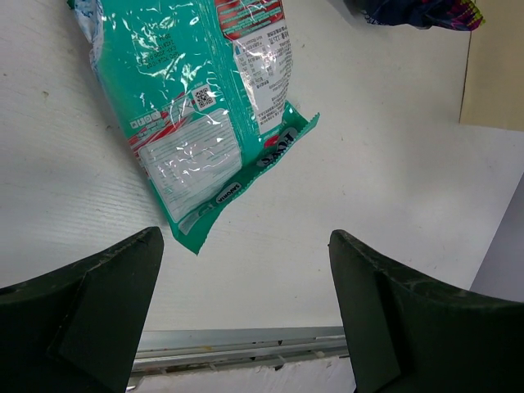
[request] How far are the tips of the gripper jaws from the teal packet seen at (193, 74) in centimetres? Answer in JSON.
[reply] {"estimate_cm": 9.5}
